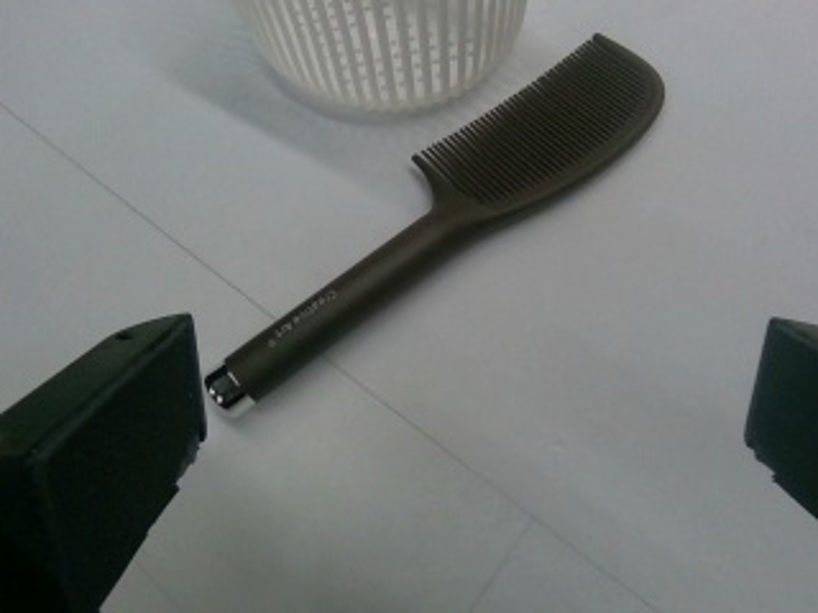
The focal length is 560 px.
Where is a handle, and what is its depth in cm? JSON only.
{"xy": [295, 338], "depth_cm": 18.8}
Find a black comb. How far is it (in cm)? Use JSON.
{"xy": [563, 128], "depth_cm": 22.1}
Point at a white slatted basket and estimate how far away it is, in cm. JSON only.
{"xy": [374, 54], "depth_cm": 20.3}
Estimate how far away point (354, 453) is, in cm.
19.0
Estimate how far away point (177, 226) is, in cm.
23.0
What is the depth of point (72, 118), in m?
0.26
